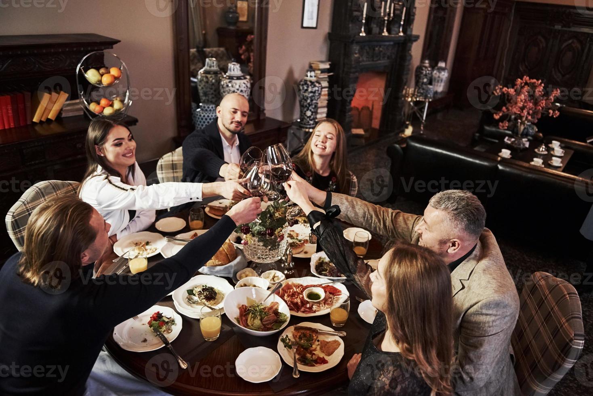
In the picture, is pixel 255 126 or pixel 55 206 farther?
pixel 255 126

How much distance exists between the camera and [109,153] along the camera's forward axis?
7.27 feet

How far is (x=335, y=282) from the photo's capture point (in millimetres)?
1869

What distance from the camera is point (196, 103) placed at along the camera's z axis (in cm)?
423

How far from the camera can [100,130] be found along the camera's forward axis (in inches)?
86.0

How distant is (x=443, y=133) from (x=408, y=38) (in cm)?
168

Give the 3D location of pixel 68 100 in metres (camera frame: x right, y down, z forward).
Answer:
(-1.69, -0.72, 3.27)

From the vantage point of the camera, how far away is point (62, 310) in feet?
4.02

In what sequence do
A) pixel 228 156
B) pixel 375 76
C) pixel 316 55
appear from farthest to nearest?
pixel 375 76
pixel 316 55
pixel 228 156

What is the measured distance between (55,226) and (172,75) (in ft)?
9.82

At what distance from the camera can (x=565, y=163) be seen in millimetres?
4578

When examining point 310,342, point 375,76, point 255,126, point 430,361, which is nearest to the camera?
point 430,361

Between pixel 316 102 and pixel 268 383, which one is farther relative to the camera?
pixel 316 102

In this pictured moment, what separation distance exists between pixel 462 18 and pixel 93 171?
8.29m

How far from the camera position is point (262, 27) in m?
4.46

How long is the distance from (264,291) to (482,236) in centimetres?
88

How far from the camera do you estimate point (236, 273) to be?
73.3 inches

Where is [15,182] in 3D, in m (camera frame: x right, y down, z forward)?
(-1.82, -0.10, 2.85)

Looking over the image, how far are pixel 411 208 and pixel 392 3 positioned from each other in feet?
10.2

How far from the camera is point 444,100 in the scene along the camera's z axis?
28.0ft

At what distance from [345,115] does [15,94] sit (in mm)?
3764

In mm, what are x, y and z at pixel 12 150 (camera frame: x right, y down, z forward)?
(-1786, -296, 2764)

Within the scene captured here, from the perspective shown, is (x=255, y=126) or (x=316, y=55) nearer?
(x=255, y=126)
